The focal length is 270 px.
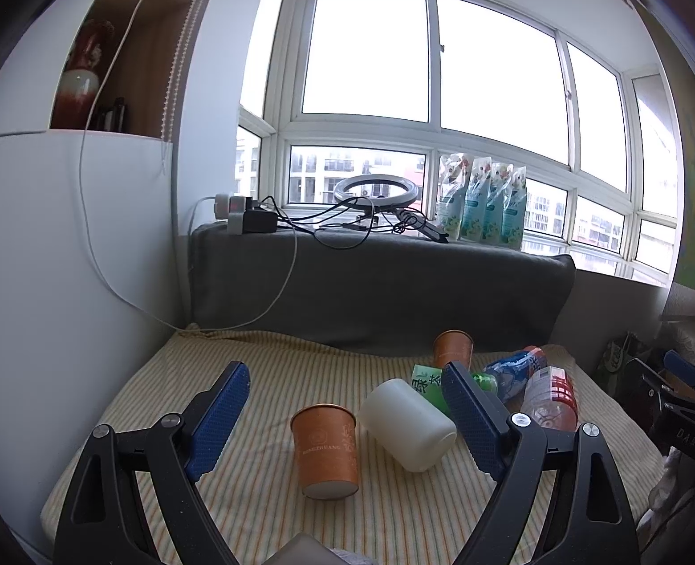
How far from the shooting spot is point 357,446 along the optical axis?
27.6 cm

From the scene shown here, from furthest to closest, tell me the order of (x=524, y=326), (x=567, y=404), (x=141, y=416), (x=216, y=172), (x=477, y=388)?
(x=216, y=172) → (x=524, y=326) → (x=141, y=416) → (x=567, y=404) → (x=477, y=388)

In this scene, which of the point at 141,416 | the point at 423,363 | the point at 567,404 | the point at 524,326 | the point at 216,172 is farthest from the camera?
the point at 216,172

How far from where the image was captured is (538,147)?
1.079 m

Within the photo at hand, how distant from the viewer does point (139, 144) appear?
327mm

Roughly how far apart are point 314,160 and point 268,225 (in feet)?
2.715

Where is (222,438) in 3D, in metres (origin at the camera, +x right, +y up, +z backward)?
(-0.044, -0.054, -0.077)

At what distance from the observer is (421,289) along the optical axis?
486mm

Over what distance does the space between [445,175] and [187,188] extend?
2.048ft

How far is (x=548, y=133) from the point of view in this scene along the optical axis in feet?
3.418

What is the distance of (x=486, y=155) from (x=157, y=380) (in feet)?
4.718

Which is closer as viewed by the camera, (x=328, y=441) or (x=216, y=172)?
(x=328, y=441)

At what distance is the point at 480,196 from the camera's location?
61.0cm

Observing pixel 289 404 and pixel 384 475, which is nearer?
pixel 384 475

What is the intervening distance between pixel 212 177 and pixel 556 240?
1.608m

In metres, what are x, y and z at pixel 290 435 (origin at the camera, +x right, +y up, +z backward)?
(-0.068, -0.181, -0.285)

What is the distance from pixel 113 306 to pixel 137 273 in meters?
0.083

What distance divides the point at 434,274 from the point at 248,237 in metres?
0.345

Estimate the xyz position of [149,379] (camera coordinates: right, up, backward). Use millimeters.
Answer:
(-306, -148, -324)

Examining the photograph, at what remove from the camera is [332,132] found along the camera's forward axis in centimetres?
107.8

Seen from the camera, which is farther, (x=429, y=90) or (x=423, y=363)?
(x=429, y=90)

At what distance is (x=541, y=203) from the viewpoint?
1163 millimetres

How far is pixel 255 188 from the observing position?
1.106 metres
